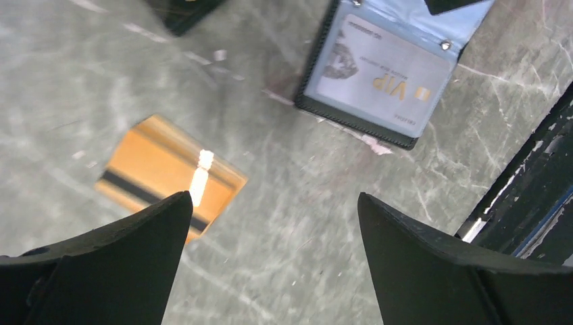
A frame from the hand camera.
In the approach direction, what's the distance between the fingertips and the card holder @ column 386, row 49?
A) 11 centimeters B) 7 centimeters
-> A
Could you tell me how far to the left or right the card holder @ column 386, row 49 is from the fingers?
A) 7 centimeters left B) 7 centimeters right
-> B
